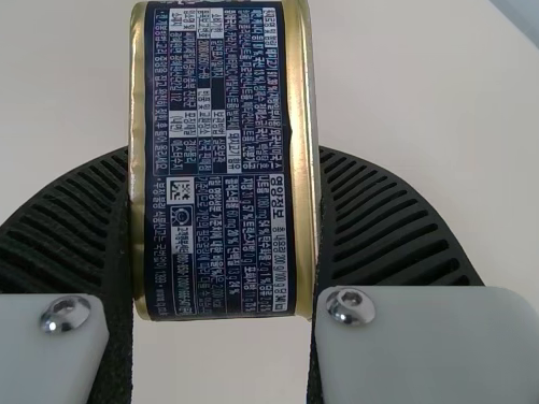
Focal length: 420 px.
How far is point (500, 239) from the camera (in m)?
0.33
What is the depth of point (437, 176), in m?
0.34
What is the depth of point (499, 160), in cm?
35.7
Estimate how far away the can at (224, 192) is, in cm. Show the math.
Real size ~ 7.8 cm
Endpoints: (221, 1), (227, 317)
Size in the image = sqrt((227 - 221)**2 + (317 - 1)**2) = 316 px
Depth = focal length * real size / size in the image = 420 * 7.8 / 316 = 10.4 cm
